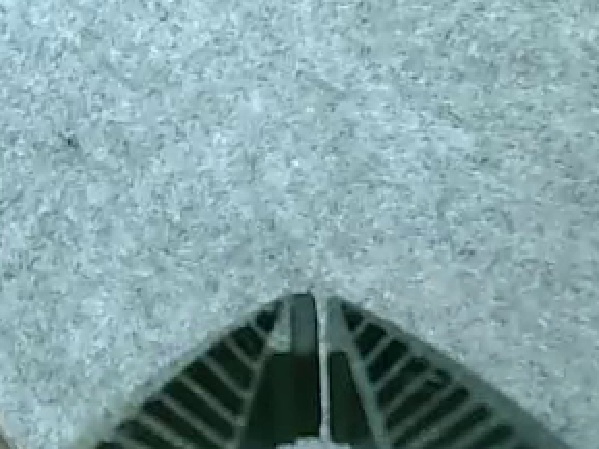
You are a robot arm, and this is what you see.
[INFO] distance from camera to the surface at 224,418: 108mm
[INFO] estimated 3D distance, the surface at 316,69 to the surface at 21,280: 116mm
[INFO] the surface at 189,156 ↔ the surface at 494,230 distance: 98mm
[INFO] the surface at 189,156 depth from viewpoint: 290mm
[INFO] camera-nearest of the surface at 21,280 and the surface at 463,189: the surface at 463,189
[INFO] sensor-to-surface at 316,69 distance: 277mm
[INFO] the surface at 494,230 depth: 248mm
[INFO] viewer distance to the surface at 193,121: 291mm
